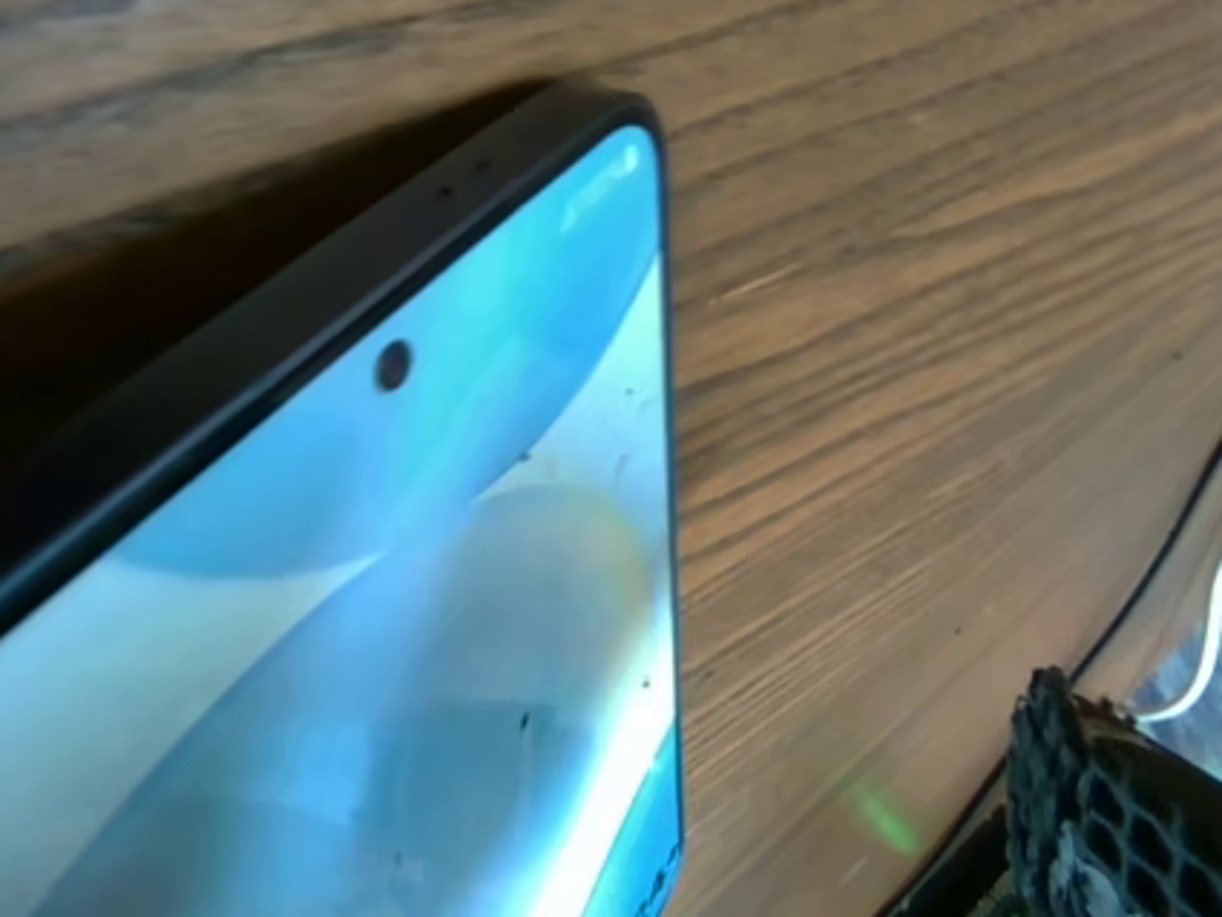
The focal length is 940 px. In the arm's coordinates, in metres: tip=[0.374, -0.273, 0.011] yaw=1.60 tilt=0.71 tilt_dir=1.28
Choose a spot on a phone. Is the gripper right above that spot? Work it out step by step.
Phone: pixel (286, 691)
Going straight down, the gripper lands at: (571, 647)
Gap right in the image ≈ -0.029 m
Gap up in the image ≈ 0.026 m (as if seen from straight overhead; perspective puts the point's pixel below the landing spot)
Image right, in the arm's axes = (cos(yaw), sin(yaw)) = (cos(1.60), sin(1.60)) = (-0.029, 1.000)
Image up, in the arm's axes = (-sin(yaw), cos(yaw)) = (-1.000, -0.029)
Move = gap right · image right + gap up · image up = -0.029 · (-0.029, 1.000) + 0.026 · (-1.000, -0.029) = (-0.025, -0.030) m
Target = tip + move = (0.374, -0.273) + (-0.025, -0.030) = (0.349, -0.303) m
Distance to move = √((-0.025)² + (-0.030)²) = 0.039 m
Lined up (within 0.02 m)? 0.039 ≥ 0.02, so no
